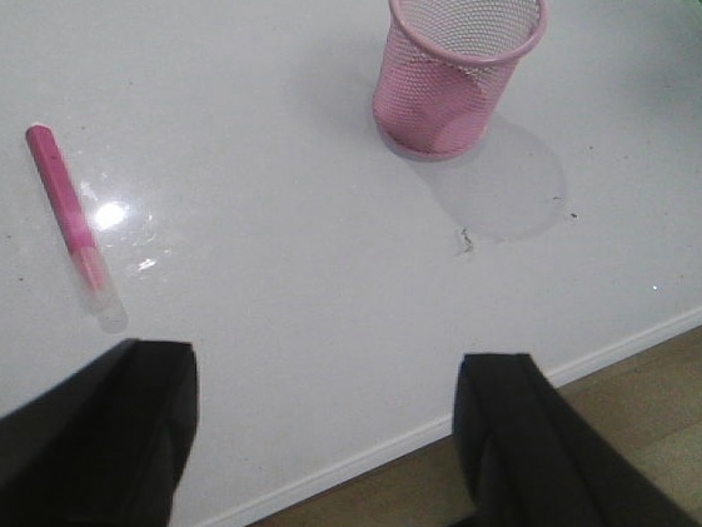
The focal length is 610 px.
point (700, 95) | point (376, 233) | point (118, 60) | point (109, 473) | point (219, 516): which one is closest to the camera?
point (109, 473)

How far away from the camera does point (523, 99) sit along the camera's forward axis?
442 millimetres

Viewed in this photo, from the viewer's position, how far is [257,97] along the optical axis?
42.3cm

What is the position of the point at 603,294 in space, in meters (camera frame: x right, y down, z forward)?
(0.156, 0.019, 0.385)

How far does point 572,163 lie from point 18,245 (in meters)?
0.36

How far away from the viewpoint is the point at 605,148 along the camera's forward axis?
43.1 centimetres

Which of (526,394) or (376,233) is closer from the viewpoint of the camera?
(526,394)

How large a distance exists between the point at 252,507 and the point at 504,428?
25.7 centimetres

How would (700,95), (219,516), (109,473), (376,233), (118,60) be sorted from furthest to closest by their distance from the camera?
(700,95) > (118,60) > (376,233) > (219,516) > (109,473)

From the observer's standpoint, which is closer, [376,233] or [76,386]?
[76,386]

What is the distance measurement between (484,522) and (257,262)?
11.50 inches

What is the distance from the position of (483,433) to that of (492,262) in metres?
0.30

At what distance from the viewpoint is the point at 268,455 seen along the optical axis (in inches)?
12.95

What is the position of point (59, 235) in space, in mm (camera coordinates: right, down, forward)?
(-176, -17, 368)

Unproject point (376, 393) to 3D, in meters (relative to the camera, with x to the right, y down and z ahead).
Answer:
(0.014, 0.073, 0.348)

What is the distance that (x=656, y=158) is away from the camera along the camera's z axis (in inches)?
16.98

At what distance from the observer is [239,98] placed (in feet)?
1.38

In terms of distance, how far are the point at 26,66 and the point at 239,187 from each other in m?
0.17

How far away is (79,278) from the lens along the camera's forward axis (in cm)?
35.8

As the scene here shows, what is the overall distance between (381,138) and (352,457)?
20.9cm

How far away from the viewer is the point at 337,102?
16.82 inches

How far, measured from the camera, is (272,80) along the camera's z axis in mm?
430

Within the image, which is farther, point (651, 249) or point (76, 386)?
point (651, 249)
